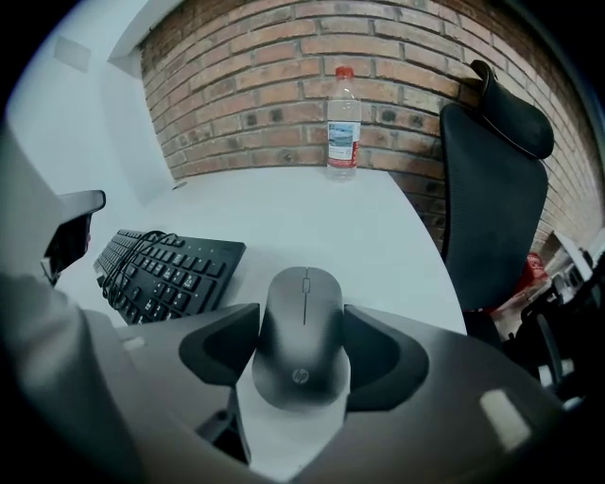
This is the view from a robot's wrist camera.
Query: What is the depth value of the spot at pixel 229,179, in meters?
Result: 0.393m
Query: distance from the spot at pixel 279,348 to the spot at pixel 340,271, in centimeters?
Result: 10.1cm
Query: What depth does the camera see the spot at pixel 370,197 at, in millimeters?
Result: 252mm
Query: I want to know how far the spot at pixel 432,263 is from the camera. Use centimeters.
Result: 14.0cm
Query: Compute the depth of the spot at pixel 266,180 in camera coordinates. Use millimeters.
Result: 349mm
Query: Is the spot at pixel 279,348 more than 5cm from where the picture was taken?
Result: Yes
